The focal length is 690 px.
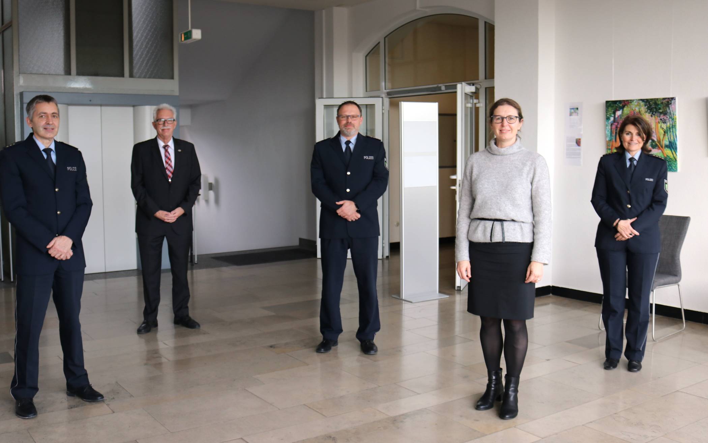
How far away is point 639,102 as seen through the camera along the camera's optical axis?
20.6 feet

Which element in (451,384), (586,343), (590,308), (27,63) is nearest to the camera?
(451,384)

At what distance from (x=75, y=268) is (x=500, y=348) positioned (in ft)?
7.95

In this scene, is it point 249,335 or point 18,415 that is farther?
point 249,335

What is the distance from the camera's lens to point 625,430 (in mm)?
3580

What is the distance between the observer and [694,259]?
5.99 metres

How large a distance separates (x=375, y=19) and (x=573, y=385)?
21.2ft

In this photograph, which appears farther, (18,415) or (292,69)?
(292,69)

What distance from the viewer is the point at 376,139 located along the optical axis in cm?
509

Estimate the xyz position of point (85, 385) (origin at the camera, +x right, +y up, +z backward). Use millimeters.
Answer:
(-1561, -951, -4008)

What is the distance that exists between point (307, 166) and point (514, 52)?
14.6ft

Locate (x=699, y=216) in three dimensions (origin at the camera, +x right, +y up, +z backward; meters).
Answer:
(2.97, 0.04, -5.92)

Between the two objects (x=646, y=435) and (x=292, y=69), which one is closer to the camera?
(x=646, y=435)

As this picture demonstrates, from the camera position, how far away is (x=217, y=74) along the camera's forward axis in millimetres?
11758

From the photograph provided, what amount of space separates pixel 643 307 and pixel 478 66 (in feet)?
14.3

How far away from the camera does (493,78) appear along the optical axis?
8.02m

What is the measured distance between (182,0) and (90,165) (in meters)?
3.00

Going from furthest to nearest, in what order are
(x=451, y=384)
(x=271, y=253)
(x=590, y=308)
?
1. (x=271, y=253)
2. (x=590, y=308)
3. (x=451, y=384)

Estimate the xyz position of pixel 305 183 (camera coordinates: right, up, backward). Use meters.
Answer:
(-0.76, 0.60, -10.80)

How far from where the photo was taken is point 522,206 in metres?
3.55

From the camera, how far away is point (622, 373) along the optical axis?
455 centimetres

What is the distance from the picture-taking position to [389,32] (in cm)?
948

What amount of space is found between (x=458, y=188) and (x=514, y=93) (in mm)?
1126
